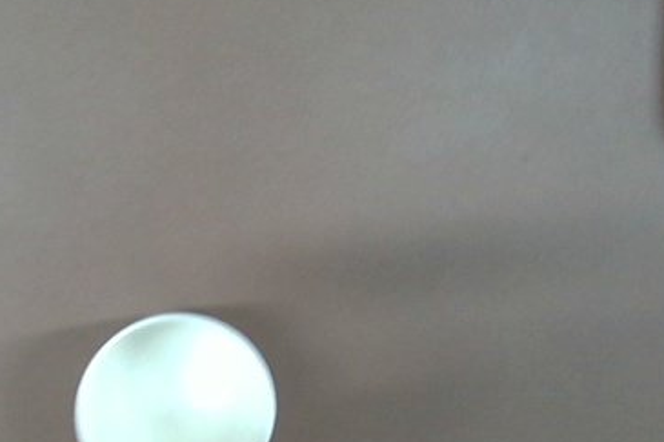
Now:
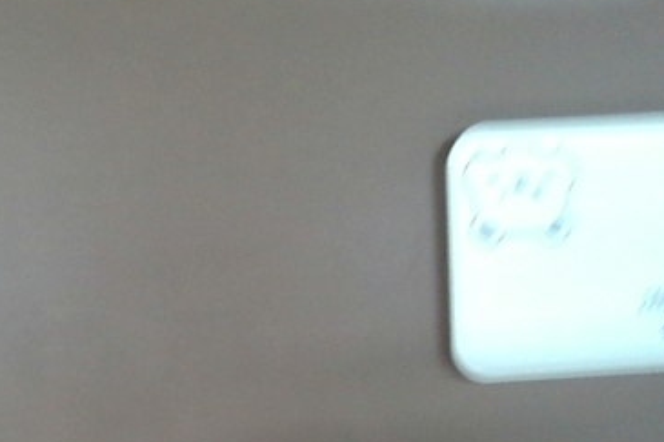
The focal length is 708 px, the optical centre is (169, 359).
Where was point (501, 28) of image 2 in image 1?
out of view
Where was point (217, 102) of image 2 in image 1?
out of view
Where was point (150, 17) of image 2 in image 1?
out of view
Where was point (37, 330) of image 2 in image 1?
out of view
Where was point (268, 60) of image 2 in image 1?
out of view
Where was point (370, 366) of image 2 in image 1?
[534, 146]
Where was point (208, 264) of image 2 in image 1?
out of view
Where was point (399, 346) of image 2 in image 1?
[589, 107]
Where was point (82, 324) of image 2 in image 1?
out of view
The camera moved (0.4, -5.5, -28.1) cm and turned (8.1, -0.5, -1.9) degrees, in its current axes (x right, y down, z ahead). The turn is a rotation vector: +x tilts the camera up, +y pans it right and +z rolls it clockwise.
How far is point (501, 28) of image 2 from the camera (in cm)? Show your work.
Match in image 1: out of view, so can't triangulate
Depth by eye ≈ 61.7 cm
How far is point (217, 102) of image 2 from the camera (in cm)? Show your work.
Match in image 1: out of view, so can't triangulate
Depth by eye ≈ 61.3 cm
